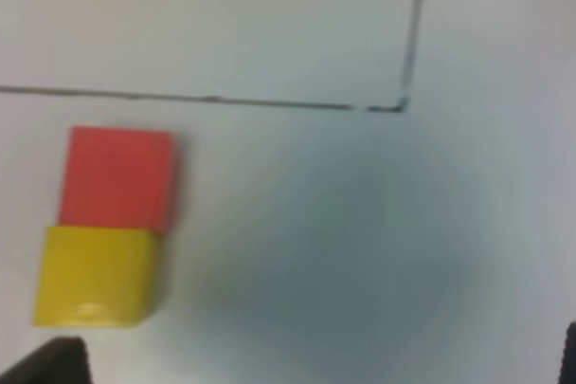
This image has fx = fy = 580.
In OpenGL-style texture coordinates with v = 0 at the bottom of the image, which has the smaller v, the yellow cube at pixel (x=99, y=270) or the red block at pixel (x=119, y=169)?
[A] the yellow cube
[B] the red block
A
After a vertical flip of this frame, where would the yellow cube at pixel (x=99, y=270) appear: right or left?
[A] right
[B] left
B
